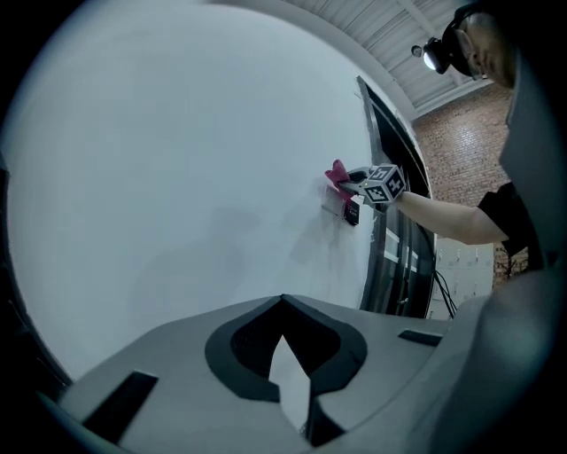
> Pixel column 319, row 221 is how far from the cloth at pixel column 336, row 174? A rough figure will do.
16 cm
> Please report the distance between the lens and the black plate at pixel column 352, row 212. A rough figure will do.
47 cm
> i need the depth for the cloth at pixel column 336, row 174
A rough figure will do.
39 cm
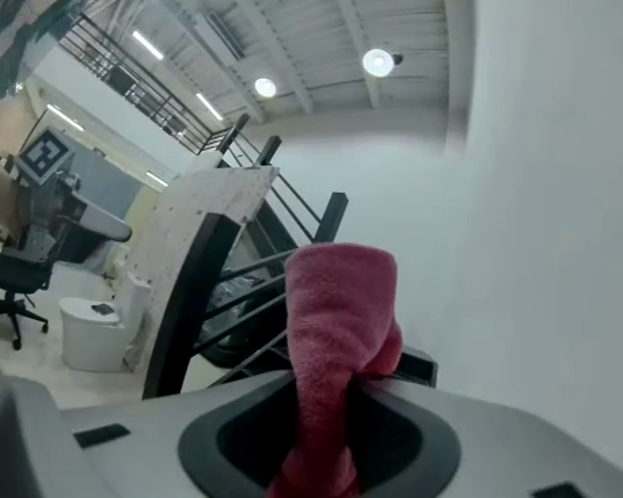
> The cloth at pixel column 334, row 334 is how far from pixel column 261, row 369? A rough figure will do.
145 cm
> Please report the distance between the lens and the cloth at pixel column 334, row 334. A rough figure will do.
9 cm
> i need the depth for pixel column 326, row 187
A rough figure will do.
356 cm
